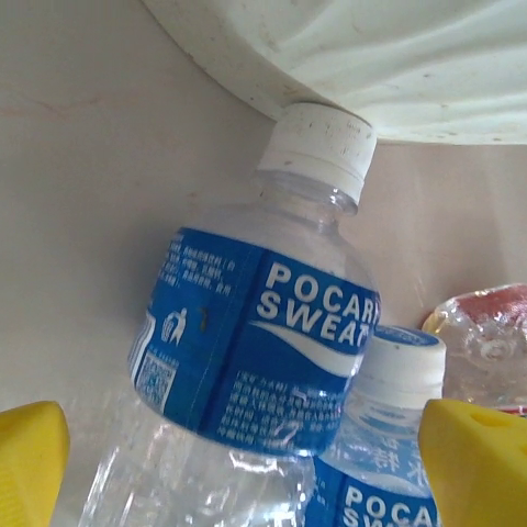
Give a pixel on a white-capped blue-labelled bottle, and its distance along the optical axis in meters.

(257, 329), 0.098 m

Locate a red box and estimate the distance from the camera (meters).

I can't tell, because I don't see any red box.

